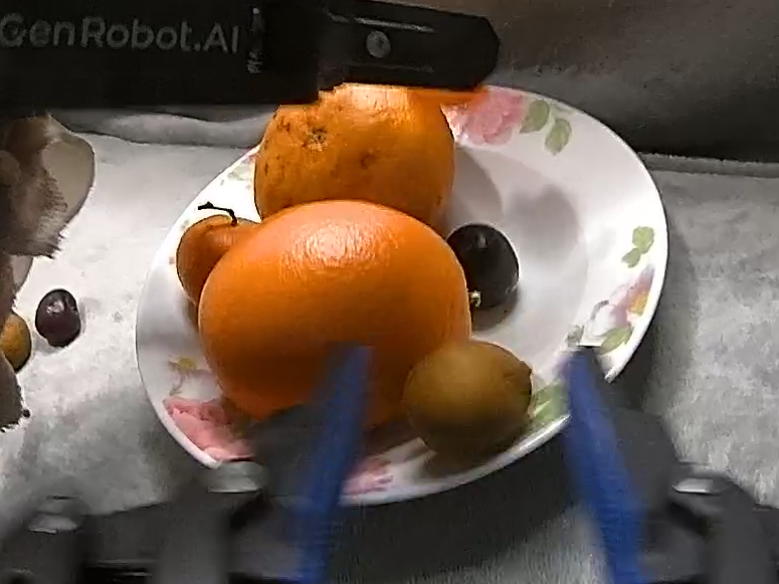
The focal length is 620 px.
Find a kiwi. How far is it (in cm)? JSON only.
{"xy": [468, 392], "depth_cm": 12.4}
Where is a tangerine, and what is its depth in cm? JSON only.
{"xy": [330, 273], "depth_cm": 14.3}
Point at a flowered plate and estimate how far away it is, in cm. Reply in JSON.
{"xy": [575, 201], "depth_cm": 21.1}
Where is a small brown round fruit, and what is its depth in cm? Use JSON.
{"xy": [206, 242], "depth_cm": 19.0}
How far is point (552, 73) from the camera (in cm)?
25.1
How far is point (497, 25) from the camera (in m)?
0.241
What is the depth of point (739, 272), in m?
0.195
